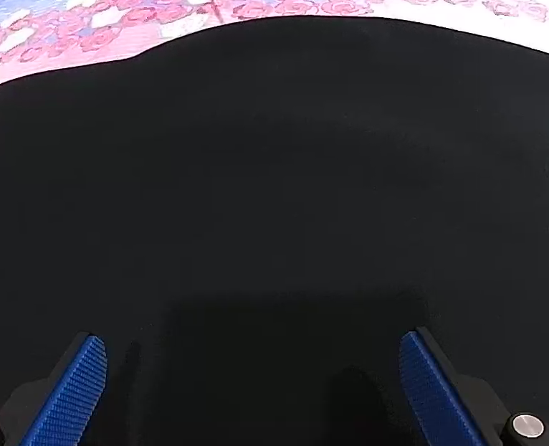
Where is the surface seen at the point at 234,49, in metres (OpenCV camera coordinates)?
(-0.020, -0.087, 0.210)

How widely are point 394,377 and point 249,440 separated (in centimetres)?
4.8

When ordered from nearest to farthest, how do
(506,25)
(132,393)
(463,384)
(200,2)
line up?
(463,384) < (132,393) < (506,25) < (200,2)

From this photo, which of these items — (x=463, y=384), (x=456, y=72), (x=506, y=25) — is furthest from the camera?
(x=506, y=25)

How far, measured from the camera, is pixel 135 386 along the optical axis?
13.4 cm

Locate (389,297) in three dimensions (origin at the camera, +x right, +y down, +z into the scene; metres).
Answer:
(0.038, 0.024, 0.141)

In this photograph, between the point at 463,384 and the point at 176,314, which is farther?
the point at 176,314

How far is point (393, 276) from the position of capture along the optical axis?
0.144m

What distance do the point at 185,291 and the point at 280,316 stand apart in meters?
0.034

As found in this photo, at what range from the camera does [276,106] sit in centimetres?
18.8

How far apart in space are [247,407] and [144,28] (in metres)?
0.281

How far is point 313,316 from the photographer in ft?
0.460

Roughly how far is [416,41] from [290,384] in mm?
173

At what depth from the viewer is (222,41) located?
214 mm

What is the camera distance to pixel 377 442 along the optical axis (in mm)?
117

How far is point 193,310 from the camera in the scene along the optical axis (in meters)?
0.146

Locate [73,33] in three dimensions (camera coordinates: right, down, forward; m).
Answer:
(-0.165, -0.158, 0.318)

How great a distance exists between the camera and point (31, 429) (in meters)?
0.069

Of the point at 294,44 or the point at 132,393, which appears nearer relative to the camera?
the point at 132,393

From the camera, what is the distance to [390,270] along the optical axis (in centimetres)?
14.5

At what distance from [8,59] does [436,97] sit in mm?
338

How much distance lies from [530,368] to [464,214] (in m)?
0.061

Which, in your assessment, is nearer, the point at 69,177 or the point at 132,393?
the point at 132,393
